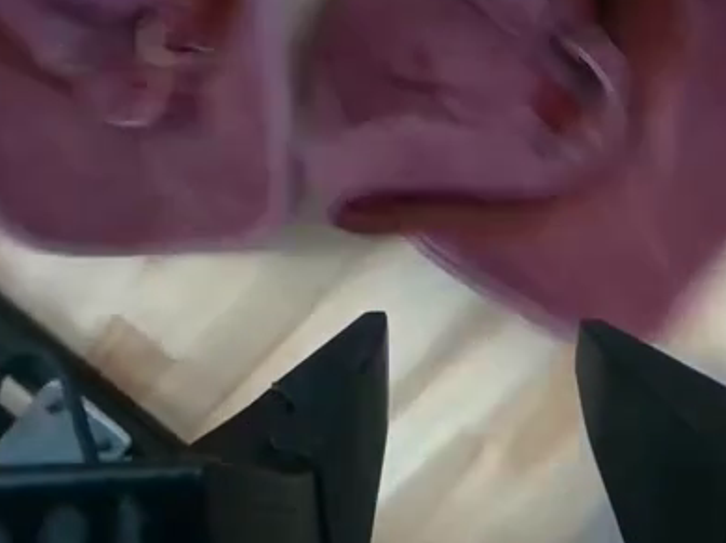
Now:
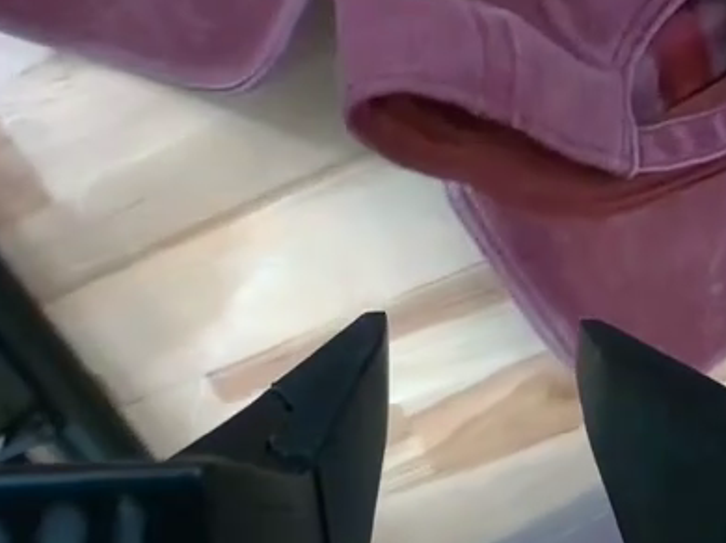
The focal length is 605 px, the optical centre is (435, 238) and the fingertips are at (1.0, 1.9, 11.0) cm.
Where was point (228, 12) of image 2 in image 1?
[242, 191]
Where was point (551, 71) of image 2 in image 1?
[464, 145]
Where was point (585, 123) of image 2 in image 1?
[501, 170]
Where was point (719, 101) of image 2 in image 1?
[591, 121]
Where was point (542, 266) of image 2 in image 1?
[505, 274]
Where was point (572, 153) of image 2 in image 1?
[497, 195]
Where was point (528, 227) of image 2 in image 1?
[485, 251]
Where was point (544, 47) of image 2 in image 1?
[453, 132]
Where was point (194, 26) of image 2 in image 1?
[225, 207]
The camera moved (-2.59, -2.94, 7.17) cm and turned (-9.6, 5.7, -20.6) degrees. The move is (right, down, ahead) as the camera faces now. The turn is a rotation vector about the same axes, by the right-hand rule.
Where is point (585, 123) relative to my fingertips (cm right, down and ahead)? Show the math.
Same point in image 1: (501, 170)
Lens distortion: small
Without the rotation = (501, 170) rotated by (9.6, -5.7, 20.6) degrees = (481, 85)
Shift in x = 481 - 585 = -104 px
Pixels from centre = 481 - 435 = 46 px
Depth = (focal length * move right - pixels from centre * move ahead) / shift = (605 * (-2.59) - 46 * 7.17) / (-104) = (-1566.95 - 329.82) / (-104) = -1896.77 / (-104) = 18.2 cm
Right of the camera = (x - centre x) * depth / focal length = (585 - 435) * 18.2 / 605 = 4.5 cm
Down from the camera = (y - centre y) * depth / focal length = (123 - 238) * 18.2 / 605 = -3.5 cm
From the fingertips = (right, down, depth) - fingertips = (4.5, -3.5, 18.2) - (1.0, 1.9, 11.0) = (3.5, -5.4, 7.2) cm
Between the fingers? no
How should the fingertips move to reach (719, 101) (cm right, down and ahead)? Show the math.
Same point in image 1: (591, 121)
Lens distortion: small
Without the rotation = (591, 121) rotated by (9.6, -5.7, 20.6) degrees = (584, 72)
Shift in x = 584 - 719 = -135 px
Pixels from centre = 584 - 435 = 149 px
Depth = (focal length * move right - pixels from centre * move ahead) / shift = (605 * (-2.59) - 149 * 7.17) / (-135) = (-1566.95 - 1068.33) / (-135) = -2635.28 / (-135) = 19.5 cm
Right of the camera = (x - centre x) * depth / focal length = (719 - 435) * 19.5 / 605 = 9.2 cm
Down from the camera = (y - centre y) * depth / focal length = (101 - 238) * 19.5 / 605 = -4.4 cm
From the fingertips = (right, down, depth) - fingertips = (9.2, -4.4, 19.5) - (1.0, 1.9, 11.0) = (8.2, -6.3, 8.5) cm
Between the fingers? no
